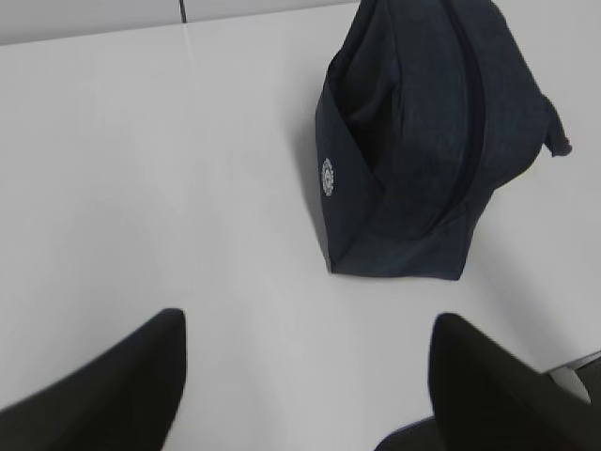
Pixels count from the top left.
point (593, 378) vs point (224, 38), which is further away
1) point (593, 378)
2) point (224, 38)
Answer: 2
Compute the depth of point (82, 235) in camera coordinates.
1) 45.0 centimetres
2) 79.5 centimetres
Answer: 1
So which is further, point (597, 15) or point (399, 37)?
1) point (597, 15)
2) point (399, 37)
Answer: 1
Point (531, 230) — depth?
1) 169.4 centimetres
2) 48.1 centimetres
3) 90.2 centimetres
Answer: 2
